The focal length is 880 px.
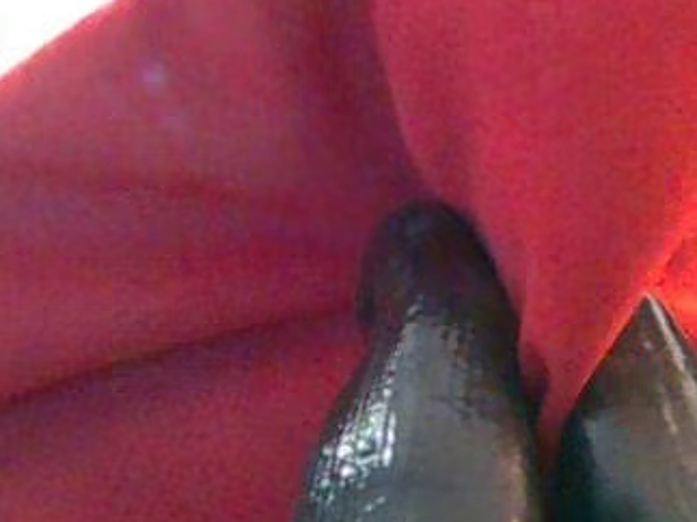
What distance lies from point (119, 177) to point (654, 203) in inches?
2.68

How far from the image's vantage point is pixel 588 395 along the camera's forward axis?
0.060 metres

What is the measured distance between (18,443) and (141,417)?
2.0cm

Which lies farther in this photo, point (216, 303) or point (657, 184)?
point (216, 303)

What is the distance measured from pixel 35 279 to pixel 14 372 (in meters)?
0.012

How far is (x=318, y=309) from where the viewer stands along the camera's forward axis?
10.3cm

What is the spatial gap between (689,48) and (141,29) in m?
0.066

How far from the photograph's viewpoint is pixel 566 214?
63 millimetres

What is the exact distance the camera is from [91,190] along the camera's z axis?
0.108 m

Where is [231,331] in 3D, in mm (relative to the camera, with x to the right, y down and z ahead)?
(-14, 8, 108)

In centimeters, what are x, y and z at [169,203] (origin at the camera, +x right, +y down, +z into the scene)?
(-2.2, -0.7, 10.5)

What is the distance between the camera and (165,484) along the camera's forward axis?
4.07 inches

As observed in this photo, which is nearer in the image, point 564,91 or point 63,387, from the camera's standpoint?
point 564,91

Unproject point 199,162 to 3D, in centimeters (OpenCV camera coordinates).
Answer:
(-1.8, -1.2, 10.2)

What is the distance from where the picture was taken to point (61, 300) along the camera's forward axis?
11.1 cm

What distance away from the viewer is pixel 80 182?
0.357 ft

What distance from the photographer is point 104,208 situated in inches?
4.25

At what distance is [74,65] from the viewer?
0.352ft

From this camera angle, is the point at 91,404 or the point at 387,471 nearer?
the point at 387,471

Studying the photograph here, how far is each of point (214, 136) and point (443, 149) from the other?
34mm

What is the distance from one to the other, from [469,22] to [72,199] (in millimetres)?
60
